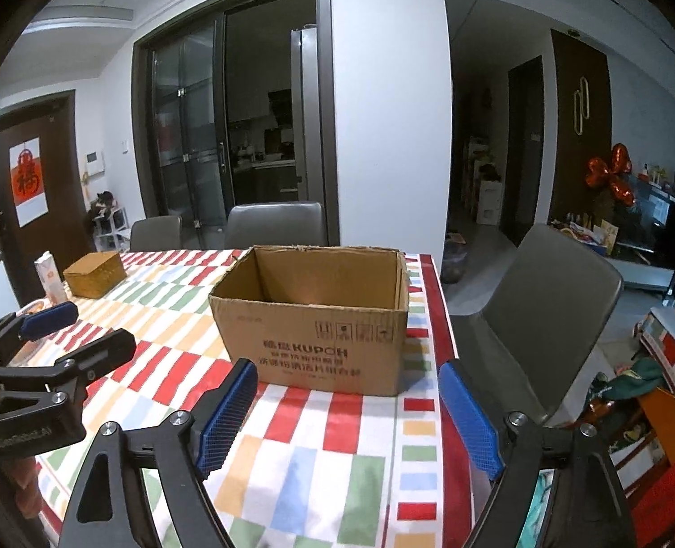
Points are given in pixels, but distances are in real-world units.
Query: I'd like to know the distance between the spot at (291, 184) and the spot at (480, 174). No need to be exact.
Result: 2.5 m
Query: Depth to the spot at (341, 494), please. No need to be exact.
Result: 0.2 m
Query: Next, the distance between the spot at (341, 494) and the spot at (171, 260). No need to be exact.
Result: 0.9 m
